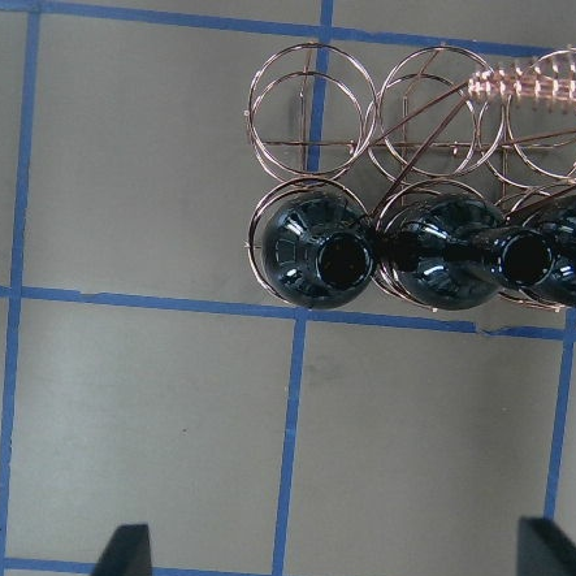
gap between jaw tips and the bottle seen at (451, 250)? [cm] Roughly is fine. Just the number. 21
